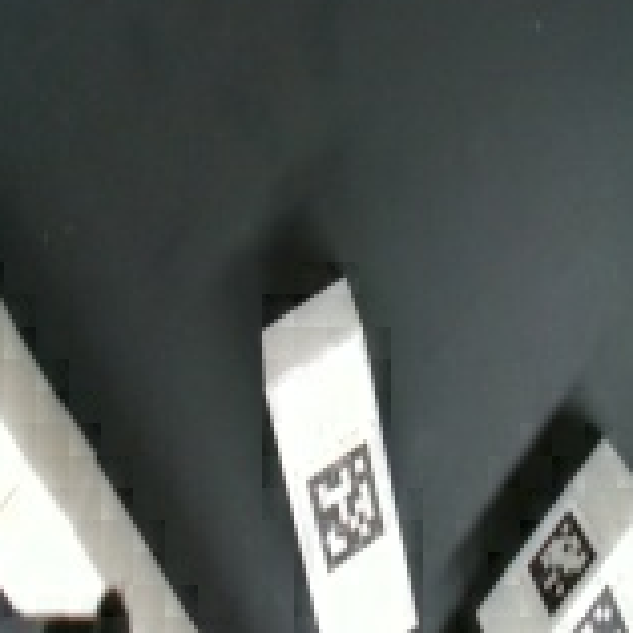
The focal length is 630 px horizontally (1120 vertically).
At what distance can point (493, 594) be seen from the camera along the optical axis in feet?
0.785

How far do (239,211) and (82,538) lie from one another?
7.1 centimetres

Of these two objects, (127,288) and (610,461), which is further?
(610,461)

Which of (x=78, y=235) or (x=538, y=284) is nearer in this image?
(x=78, y=235)

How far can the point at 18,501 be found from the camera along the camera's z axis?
183mm

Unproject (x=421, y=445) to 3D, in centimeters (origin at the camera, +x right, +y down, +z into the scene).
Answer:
(3.8, 2.6, 22.8)

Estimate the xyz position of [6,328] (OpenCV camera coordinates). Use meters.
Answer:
(-0.092, 0.002, 0.198)

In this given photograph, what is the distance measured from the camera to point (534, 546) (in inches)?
9.34

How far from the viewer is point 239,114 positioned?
201 mm

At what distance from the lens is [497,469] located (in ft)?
0.767

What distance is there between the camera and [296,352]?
0.627 ft

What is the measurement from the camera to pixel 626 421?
237mm

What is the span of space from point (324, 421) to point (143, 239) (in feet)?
0.217

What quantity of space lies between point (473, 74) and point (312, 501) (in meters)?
0.094

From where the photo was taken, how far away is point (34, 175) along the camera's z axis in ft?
0.648

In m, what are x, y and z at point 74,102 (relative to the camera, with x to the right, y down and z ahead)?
(-0.071, -0.036, 0.195)

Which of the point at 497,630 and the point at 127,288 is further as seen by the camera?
the point at 497,630

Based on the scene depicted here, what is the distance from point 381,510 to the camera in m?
0.197

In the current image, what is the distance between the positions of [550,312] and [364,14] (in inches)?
3.57

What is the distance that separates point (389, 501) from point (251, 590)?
0.059 meters

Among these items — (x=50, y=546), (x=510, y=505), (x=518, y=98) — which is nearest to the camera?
(x=50, y=546)

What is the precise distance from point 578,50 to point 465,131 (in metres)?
0.042

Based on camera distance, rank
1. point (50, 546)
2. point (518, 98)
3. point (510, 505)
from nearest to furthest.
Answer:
point (50, 546) → point (518, 98) → point (510, 505)
